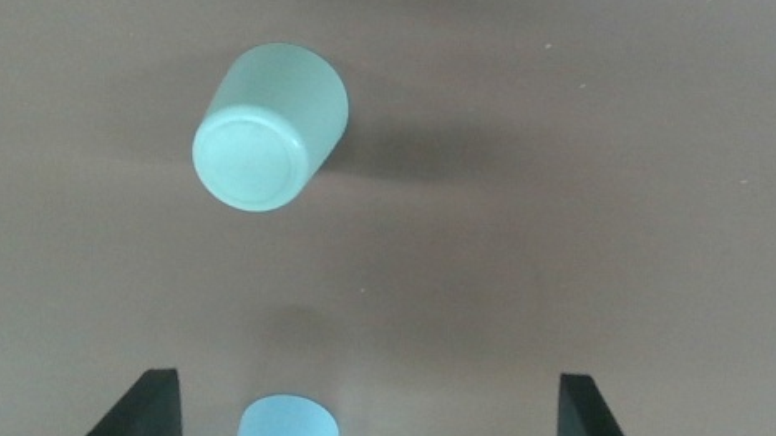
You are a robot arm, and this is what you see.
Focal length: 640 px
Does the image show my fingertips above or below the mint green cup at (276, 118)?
Below.
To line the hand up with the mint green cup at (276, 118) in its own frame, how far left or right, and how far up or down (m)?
0.055 m left, then 0.061 m up.
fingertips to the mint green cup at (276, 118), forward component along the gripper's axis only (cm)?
14.6 cm.
